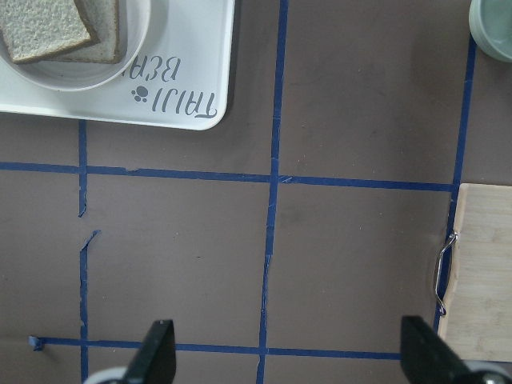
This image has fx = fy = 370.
What lateral and vertical jog brings the TCP onto the line toward the tray at 173,87, in centimetres?
Answer:
11.8 centimetres to the left and 15.3 centimetres up to line up with the tray at 173,87.
How far in front of the tool tip does the plate at 52,75 sit along the approach axis, ignoring sideways offset, in centimetres?
Answer:
31.7 centimetres ahead.
Checking: how far is the tray at 173,87 from my camera right now, in centimetres?
Answer:
That's 46.2 centimetres.
Left or right: where is the bread at 40,30 relative to the jaws?
Answer:
Hmm, left.
